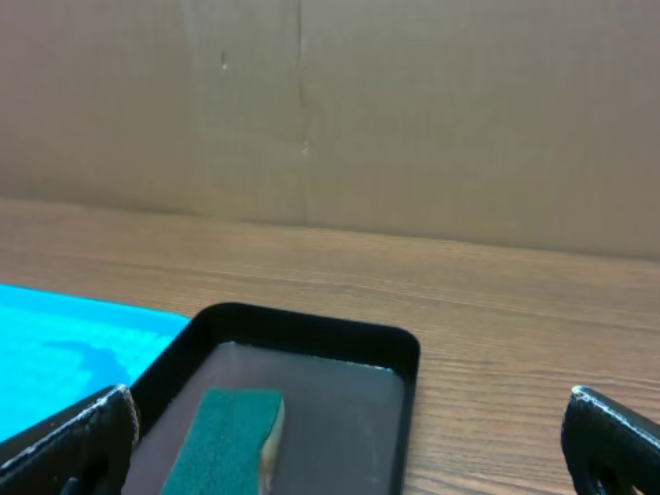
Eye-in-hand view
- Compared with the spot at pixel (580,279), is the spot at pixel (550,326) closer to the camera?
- Yes
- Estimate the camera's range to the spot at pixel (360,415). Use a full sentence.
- The camera is separated from the spot at pixel (360,415) by 32.6 cm.
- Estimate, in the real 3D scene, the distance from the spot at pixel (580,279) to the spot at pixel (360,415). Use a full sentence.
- From the spot at pixel (580,279) to the spot at pixel (360,415) it is 34.5 cm.
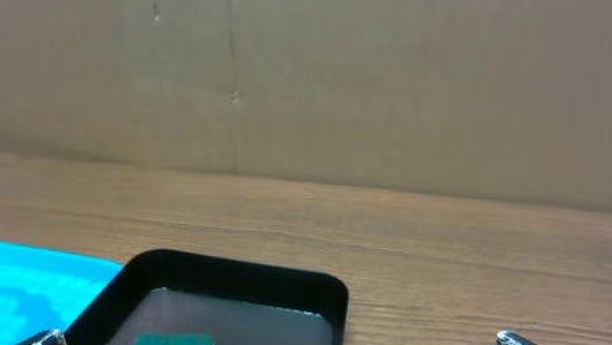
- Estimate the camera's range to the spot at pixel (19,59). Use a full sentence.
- The camera is separated from the spot at pixel (19,59) by 63.0 cm.
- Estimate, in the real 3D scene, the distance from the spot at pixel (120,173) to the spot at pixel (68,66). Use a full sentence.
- From the spot at pixel (120,173) to the spot at pixel (68,66) it is 17.1 cm.
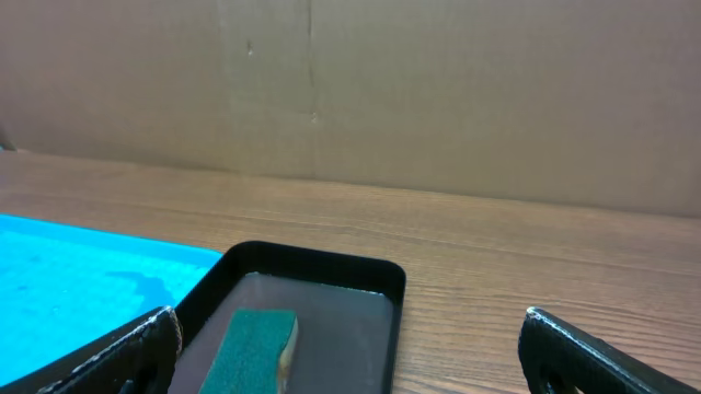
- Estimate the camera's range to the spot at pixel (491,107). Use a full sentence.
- The camera is separated from the spot at pixel (491,107) by 54.0 cm.
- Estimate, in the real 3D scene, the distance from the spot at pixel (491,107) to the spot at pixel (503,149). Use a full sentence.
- From the spot at pixel (491,107) to the spot at pixel (503,149) it is 7.2 cm.
